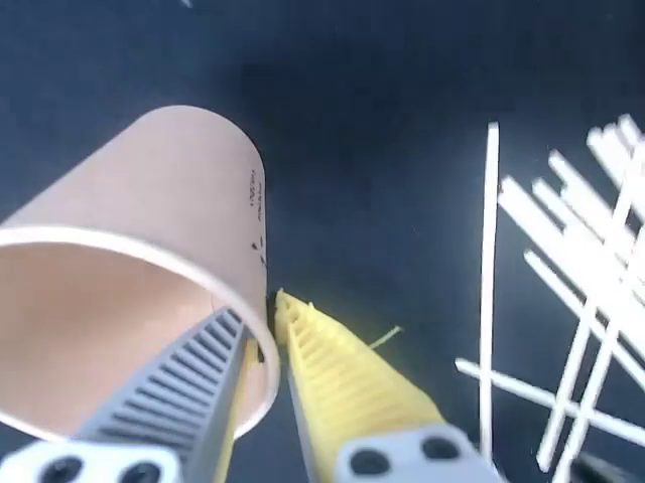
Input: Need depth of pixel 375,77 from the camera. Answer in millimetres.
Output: 209
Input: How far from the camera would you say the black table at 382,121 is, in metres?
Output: 0.215
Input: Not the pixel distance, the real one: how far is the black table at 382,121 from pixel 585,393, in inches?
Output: 7.4
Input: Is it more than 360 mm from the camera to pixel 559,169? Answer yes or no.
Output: no
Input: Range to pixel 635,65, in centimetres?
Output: 20.0
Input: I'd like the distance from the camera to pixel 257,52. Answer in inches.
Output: 8.2
